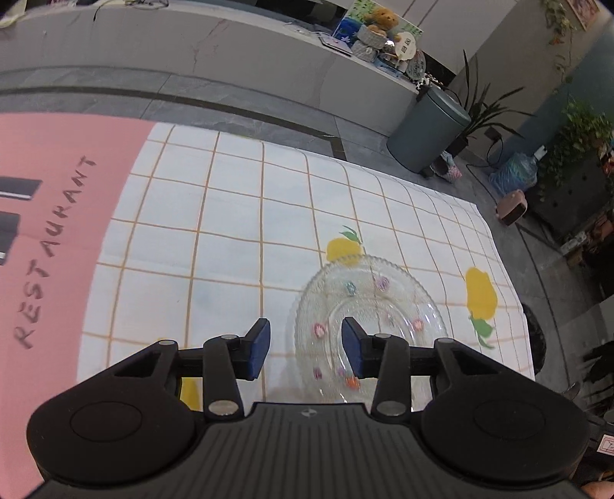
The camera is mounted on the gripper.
<question>I'd like the distance from the camera to the grey bin at 426,131. In m, please.</question>
<answer>1.119</answer>
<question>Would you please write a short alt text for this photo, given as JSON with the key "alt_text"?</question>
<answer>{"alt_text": "A view past black gripper jaws of a patterned cloth on a table, with items on the floor and a ledge behind."}</answer>
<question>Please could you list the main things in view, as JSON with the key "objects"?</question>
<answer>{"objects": ["black gripper", "clear plate", "tablecloth", "bin", "plants", "teddy bear", "large water bottle"]}</answer>
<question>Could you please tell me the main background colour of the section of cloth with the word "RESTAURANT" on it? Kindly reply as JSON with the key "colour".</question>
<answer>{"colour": "pink"}</answer>
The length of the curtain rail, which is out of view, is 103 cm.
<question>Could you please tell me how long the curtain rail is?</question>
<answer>The curtain rail is 103 cm long.</answer>
